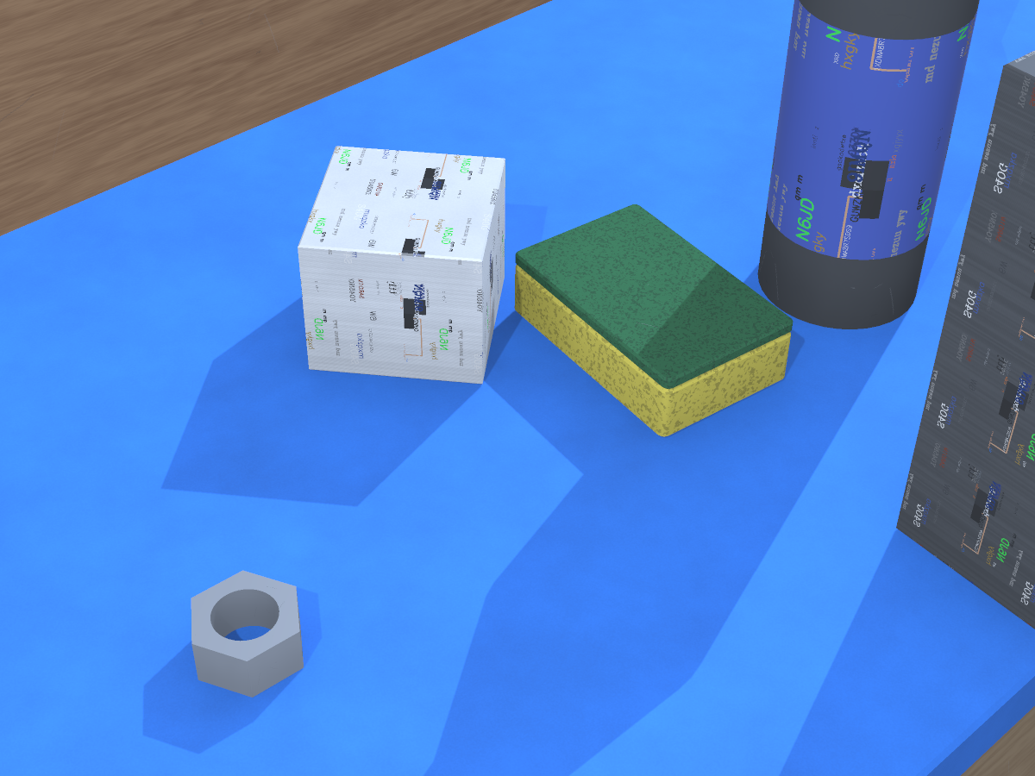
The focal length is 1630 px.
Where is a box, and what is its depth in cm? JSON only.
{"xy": [404, 264], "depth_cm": 68.4}
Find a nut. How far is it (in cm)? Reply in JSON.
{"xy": [249, 656], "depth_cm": 57.7}
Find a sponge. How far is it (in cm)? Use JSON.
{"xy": [651, 318], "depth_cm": 70.6}
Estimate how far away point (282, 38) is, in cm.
109.8
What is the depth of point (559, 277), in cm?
72.8
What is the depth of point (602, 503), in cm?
66.7
